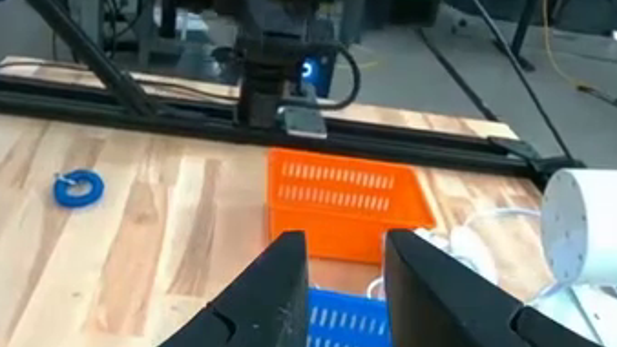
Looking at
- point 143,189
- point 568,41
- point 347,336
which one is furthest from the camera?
point 568,41

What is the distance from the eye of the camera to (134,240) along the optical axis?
52.5cm

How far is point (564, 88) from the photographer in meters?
4.071

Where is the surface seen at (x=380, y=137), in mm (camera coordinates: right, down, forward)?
(97, -48, 804)

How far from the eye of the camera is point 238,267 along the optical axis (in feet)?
1.707

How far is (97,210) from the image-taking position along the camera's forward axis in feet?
1.816

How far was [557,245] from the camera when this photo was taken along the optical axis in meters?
0.487

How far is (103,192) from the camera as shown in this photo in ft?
1.912

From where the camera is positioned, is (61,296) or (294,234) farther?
(61,296)

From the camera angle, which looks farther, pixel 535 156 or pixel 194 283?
pixel 535 156

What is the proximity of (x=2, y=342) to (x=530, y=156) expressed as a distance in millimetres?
664

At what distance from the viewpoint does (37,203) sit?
21.48 inches

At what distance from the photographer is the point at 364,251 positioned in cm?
54.4

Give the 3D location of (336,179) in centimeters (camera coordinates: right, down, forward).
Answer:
(2.9, 0.6, 62.5)

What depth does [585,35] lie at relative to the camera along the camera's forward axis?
14.099 feet

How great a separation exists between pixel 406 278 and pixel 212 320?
0.033 m

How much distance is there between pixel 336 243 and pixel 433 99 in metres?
2.876

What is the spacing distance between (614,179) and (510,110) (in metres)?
3.156

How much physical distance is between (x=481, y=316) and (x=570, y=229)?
432mm

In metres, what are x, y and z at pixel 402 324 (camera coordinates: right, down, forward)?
(0.015, 0.024, 0.094)

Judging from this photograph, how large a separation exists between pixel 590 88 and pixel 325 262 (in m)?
4.042

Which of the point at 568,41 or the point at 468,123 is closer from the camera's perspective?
the point at 468,123

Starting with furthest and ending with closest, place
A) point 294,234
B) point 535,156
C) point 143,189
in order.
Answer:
point 535,156 → point 143,189 → point 294,234
